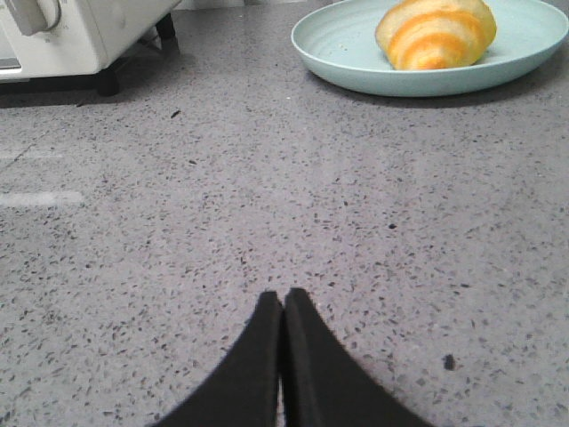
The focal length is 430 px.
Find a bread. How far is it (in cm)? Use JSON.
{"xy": [421, 35], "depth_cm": 29.5}
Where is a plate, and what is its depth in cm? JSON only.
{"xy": [332, 37], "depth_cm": 39.9}
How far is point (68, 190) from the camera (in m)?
0.26
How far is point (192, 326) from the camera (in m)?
0.17
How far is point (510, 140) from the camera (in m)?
0.25
